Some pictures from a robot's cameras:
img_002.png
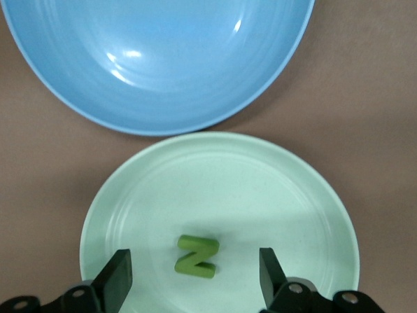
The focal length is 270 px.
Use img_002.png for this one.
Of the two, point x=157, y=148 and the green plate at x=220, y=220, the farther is the green plate at x=220, y=220.
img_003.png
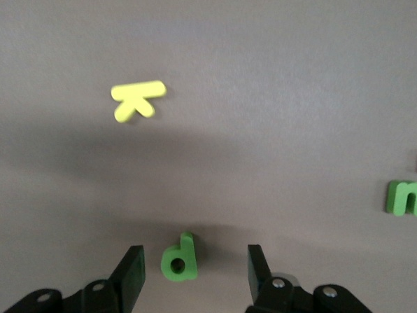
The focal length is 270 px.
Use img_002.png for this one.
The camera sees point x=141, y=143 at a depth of 0.21 m.
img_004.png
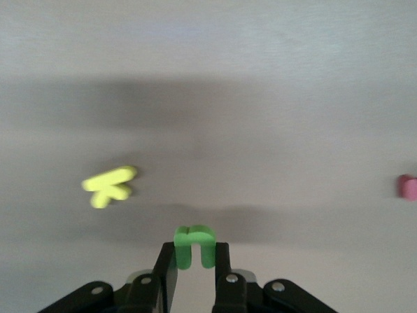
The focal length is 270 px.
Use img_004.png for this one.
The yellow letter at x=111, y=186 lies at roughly 0.18 m from the camera.
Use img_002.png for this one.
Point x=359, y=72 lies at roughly 0.19 m from the camera.
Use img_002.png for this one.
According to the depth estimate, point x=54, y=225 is 0.23 m from the camera.
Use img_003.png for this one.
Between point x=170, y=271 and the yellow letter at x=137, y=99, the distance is 0.12 m.
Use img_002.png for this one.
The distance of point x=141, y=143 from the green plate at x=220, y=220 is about 0.09 m.
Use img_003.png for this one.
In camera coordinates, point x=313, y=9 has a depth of 0.17 m.
